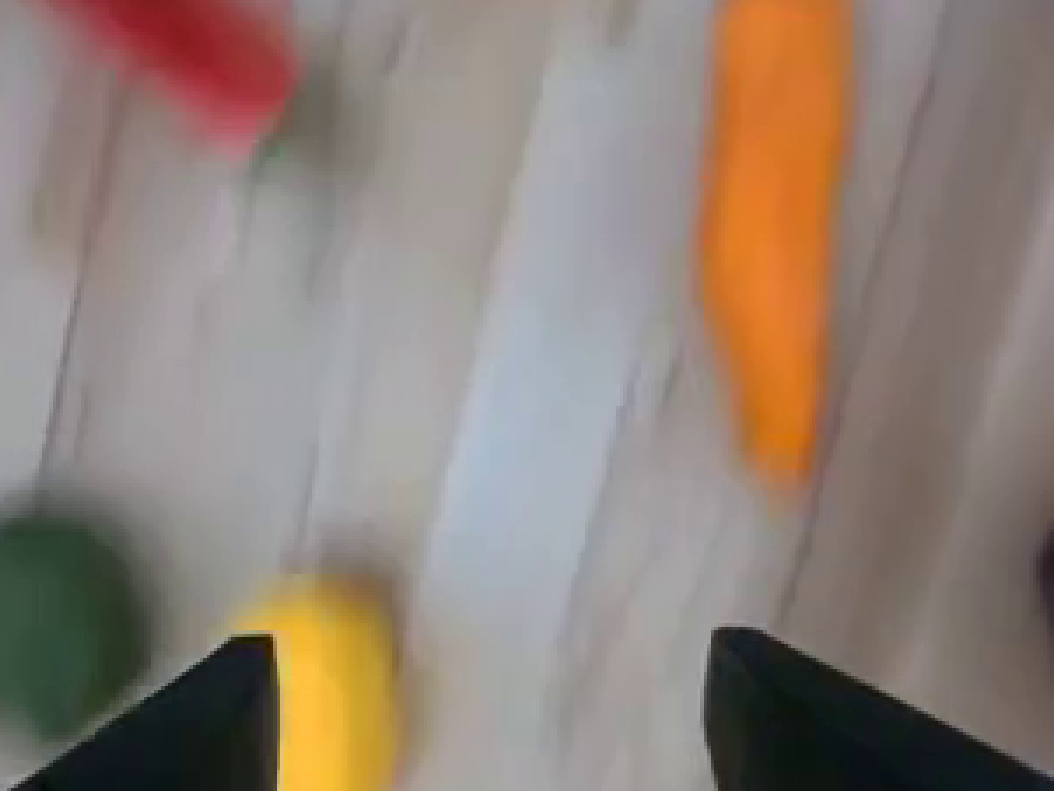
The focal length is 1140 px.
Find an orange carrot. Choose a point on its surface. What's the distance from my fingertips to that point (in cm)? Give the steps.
Where the fingertips would meet: at (490, 686), depth ≈ 11.0 cm
Orange carrot: at (782, 15), depth ≈ 26.6 cm
Ahead = object depth - fingertip depth = 26.6 - 11.0 = 15.6 cm
Right of the fingertips ≈ 8.4 cm
Down from the fingertips ≈ -13.1 cm
Total distance = √(ahead² + right² + down²) = √(15.6² + 8.4² + (-13.1)²) = 22.0 cm
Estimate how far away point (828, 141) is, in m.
0.269
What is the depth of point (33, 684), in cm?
32.4
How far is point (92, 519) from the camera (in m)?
0.362
